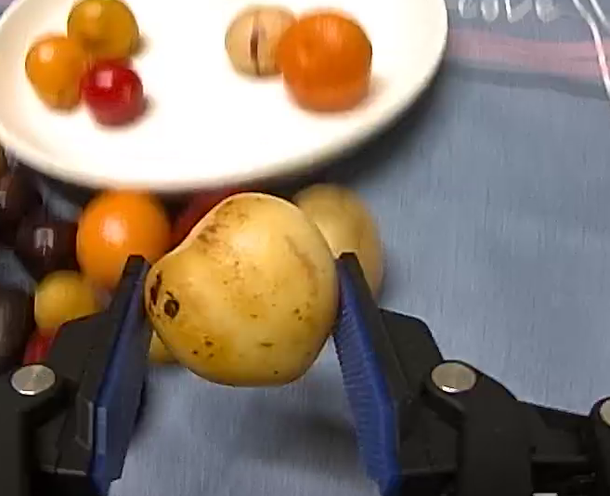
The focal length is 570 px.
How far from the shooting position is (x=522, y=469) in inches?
2.56

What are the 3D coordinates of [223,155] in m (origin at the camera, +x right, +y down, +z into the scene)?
(-0.037, -0.042, 0.254)

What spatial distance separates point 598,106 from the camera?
26.3 centimetres

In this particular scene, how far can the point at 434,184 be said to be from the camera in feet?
0.796

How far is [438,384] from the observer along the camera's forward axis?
0.270 feet

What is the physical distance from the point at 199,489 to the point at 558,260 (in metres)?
0.158

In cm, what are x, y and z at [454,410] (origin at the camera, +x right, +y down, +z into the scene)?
(2.1, 2.4, 7.7)

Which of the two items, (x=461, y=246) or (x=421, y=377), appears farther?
(x=461, y=246)

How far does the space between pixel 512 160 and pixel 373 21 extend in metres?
0.118

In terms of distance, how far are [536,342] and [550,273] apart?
0.104 feet

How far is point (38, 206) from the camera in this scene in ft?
0.744

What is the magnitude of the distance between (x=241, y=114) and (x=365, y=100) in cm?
6.0

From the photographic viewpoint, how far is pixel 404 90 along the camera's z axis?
23.4 cm

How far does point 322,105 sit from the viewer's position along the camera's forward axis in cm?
25.8

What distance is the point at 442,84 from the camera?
11.07 inches

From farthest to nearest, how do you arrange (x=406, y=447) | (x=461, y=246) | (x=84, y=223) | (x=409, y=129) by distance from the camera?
(x=409, y=129)
(x=461, y=246)
(x=84, y=223)
(x=406, y=447)

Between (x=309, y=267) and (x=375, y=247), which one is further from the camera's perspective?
(x=375, y=247)

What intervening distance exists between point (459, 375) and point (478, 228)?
0.154 metres

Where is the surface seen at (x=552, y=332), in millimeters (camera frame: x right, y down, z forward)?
(92, 34, 198)

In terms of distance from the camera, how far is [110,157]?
0.256 meters

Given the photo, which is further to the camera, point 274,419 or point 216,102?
point 216,102

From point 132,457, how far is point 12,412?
119mm

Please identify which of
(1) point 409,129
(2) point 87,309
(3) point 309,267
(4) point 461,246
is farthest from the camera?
(1) point 409,129
